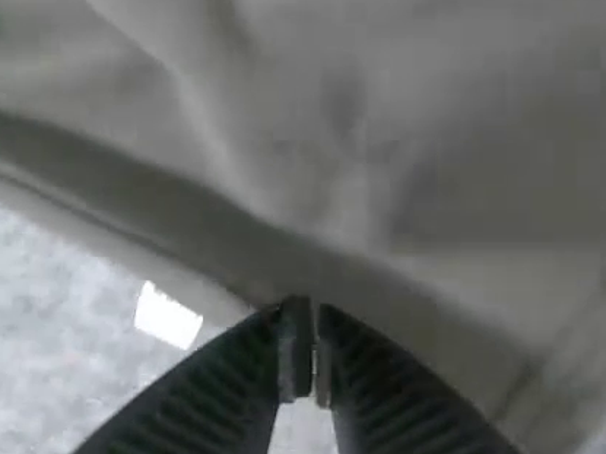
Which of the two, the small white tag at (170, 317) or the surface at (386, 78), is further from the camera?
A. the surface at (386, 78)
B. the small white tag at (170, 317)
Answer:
B.
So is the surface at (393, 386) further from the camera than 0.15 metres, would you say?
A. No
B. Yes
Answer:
A.
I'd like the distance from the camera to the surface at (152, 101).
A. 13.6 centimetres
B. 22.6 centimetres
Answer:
A.
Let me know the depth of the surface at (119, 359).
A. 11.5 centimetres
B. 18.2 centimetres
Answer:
B.
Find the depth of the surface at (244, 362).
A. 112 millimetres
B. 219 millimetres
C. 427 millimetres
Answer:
A.
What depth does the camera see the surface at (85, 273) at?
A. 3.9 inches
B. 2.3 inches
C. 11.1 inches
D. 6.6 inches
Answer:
D.
